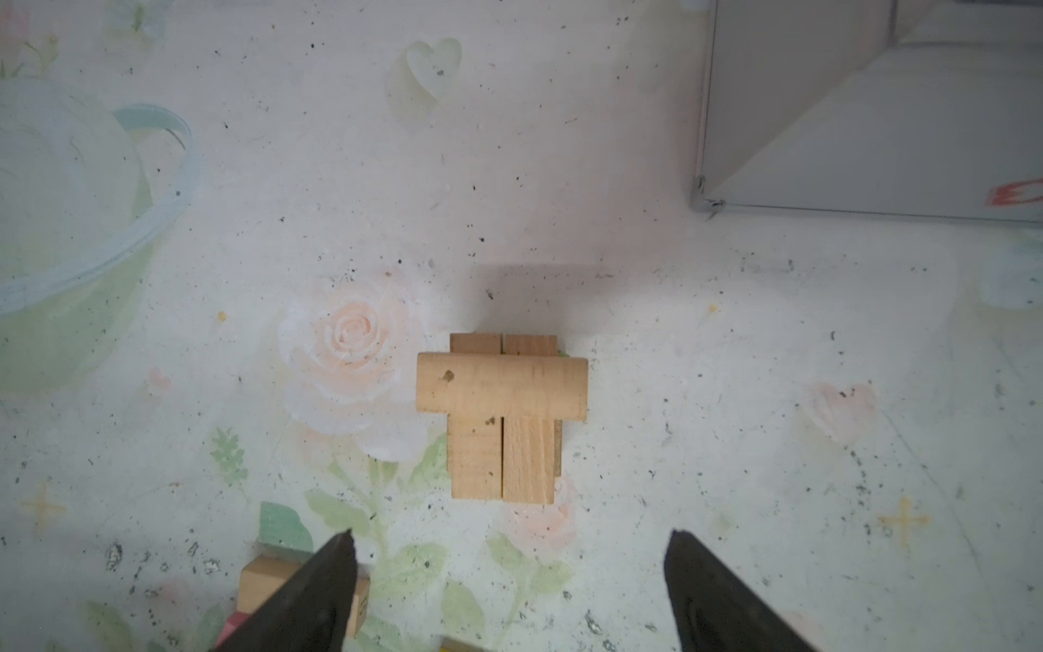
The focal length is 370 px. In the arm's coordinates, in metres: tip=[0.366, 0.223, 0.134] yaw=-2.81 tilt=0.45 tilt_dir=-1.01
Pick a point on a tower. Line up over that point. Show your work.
Tower: at (501, 414)
Where the gripper would land: (527, 450)
Offset right in the picture ≈ -0.011 m
Offset up in the picture ≈ 0.018 m
Picture right, in the arm's axes = (cos(yaw), sin(yaw)) = (cos(-2.81), sin(-2.81)) = (-0.946, -0.326)
Picture up, in the arm's axes = (-sin(yaw), cos(yaw)) = (0.326, -0.946)
Move = offset right · picture right + offset up · picture up = -0.011 · (-0.946, -0.326) + 0.018 · (0.326, -0.946) = (0.016, -0.013) m
Target = tip + move = (0.366, 0.223) + (0.016, -0.013) = (0.382, 0.210) m
Distance to move = √(0.016² + (-0.013)²) = 0.021 m
Lined up before moving (within 0.02 m)? 0.021 ≥ 0.02, so no
